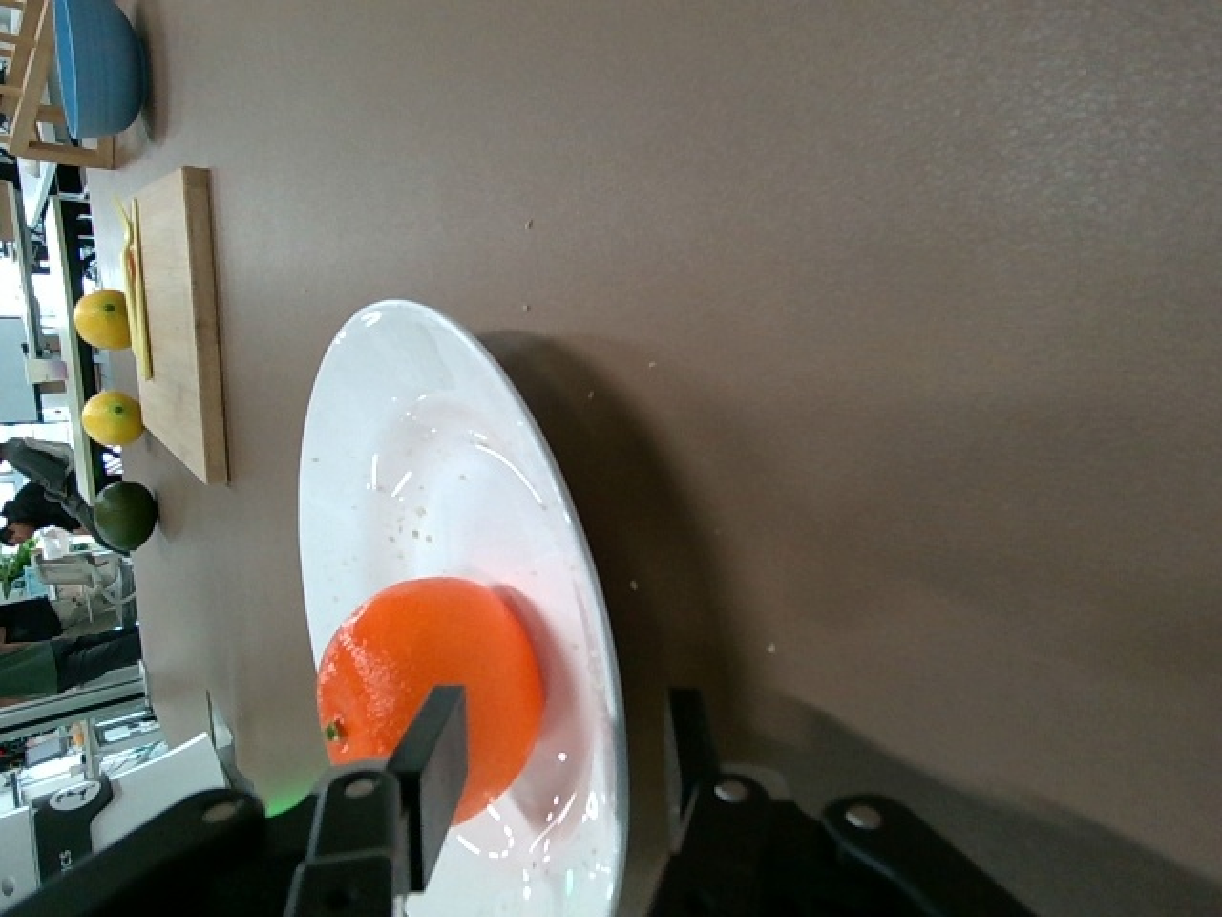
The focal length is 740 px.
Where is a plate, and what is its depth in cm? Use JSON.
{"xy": [430, 476], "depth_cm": 28.4}
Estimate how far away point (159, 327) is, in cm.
66.9
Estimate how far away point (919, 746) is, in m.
0.144
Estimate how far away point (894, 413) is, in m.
0.142
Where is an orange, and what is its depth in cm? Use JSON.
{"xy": [430, 631], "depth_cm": 21.6}
